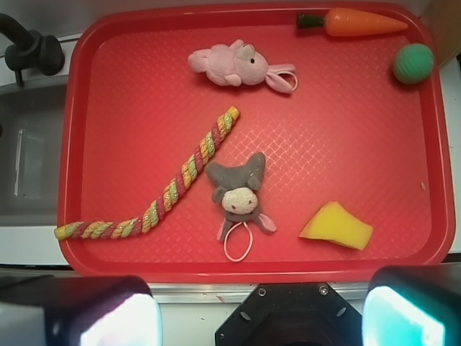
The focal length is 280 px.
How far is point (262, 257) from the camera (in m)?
0.298
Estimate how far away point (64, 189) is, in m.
0.301
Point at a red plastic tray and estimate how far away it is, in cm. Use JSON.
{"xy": [92, 114], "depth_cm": 32.3}
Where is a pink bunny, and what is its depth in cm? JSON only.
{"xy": [230, 63], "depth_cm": 29.0}
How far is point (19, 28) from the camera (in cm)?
28.5
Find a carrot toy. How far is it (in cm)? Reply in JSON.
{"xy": [361, 23], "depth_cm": 30.1}
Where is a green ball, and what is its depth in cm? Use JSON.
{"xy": [412, 61], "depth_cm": 28.6}
